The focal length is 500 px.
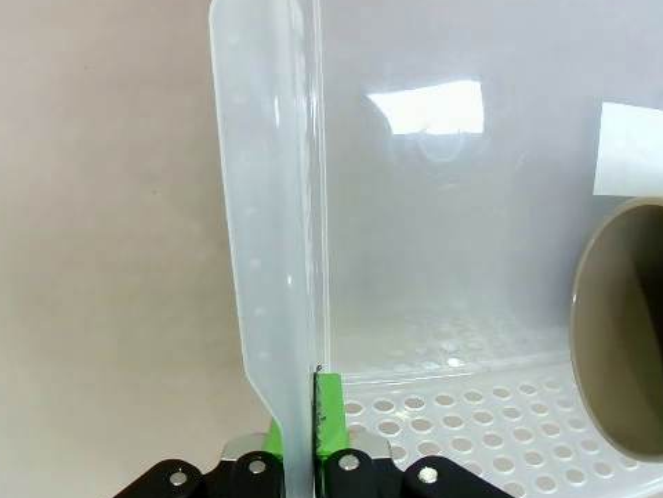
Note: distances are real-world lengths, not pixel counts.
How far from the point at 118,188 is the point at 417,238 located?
0.387 ft

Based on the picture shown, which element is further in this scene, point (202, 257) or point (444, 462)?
point (202, 257)

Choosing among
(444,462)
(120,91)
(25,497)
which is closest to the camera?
(444,462)

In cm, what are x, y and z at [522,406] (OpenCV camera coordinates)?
(8.2, 6.6, 19.5)

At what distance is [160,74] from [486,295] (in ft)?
0.52

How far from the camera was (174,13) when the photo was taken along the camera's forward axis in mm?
151

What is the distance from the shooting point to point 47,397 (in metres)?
0.21

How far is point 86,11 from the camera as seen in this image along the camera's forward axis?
0.15 meters

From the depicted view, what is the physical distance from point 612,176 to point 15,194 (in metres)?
0.25

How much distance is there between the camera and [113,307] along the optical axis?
7.63 inches

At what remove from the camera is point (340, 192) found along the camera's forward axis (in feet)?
0.62

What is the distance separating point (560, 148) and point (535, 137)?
0.49 inches

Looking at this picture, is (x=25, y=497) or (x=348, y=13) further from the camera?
(x=25, y=497)

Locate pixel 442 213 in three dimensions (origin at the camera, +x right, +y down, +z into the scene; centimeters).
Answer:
(4.4, -1.4, 19.4)

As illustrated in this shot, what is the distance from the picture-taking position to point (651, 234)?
18.4 centimetres

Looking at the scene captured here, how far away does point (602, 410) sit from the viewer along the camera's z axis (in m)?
0.17

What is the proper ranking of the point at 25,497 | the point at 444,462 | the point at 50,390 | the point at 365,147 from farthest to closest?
the point at 25,497, the point at 50,390, the point at 365,147, the point at 444,462

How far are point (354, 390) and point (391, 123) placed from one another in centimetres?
11.3

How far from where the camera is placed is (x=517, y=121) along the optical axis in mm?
181

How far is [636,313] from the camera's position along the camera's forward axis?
19.6cm

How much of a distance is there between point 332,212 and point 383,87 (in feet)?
0.17

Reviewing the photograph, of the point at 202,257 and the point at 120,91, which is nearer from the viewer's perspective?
the point at 120,91

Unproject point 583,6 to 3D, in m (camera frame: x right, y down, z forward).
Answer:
(0.100, -0.094, 0.163)
